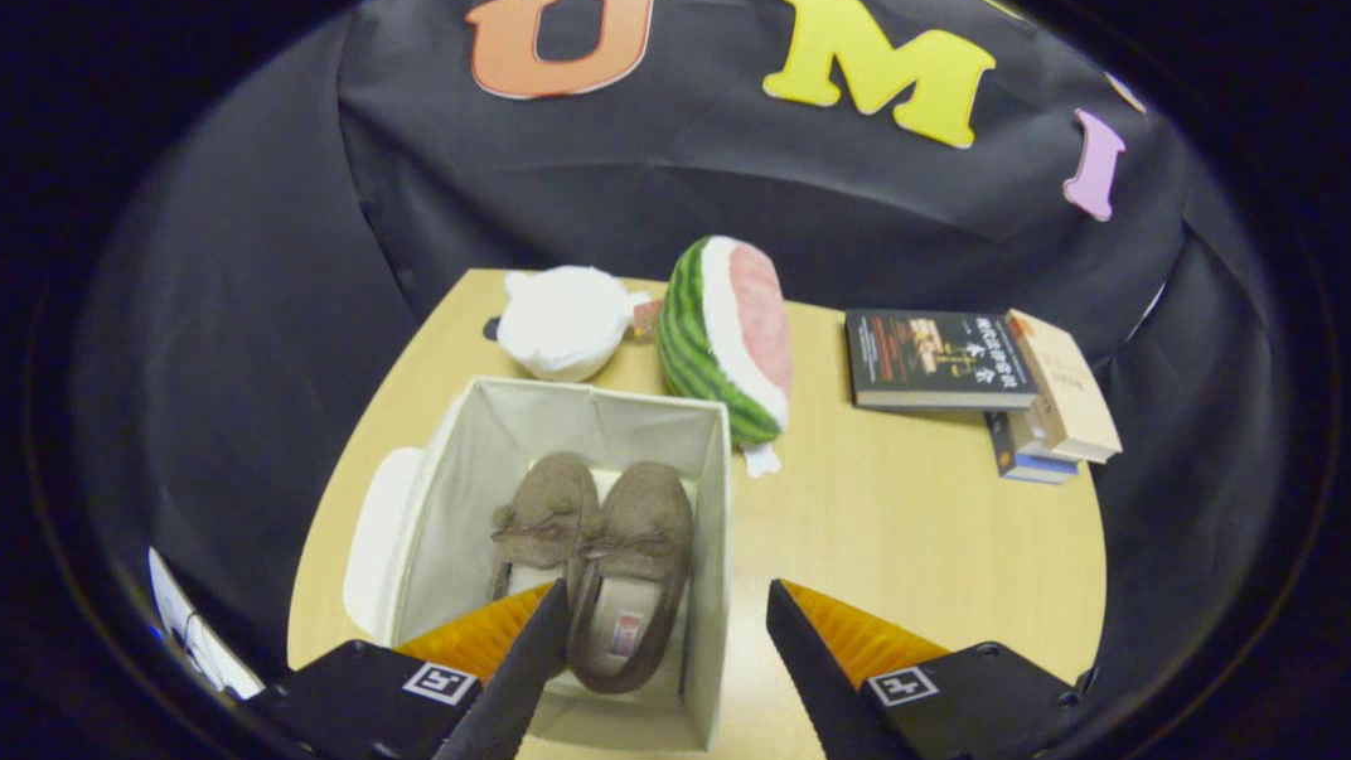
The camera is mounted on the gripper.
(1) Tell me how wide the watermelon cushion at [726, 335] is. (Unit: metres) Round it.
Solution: 0.13
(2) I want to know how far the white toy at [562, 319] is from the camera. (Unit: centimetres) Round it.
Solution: 42
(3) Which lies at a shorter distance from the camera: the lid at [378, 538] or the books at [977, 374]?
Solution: lid
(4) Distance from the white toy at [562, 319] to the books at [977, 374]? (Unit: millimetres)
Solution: 525
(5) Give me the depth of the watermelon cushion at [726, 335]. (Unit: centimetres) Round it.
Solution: 38
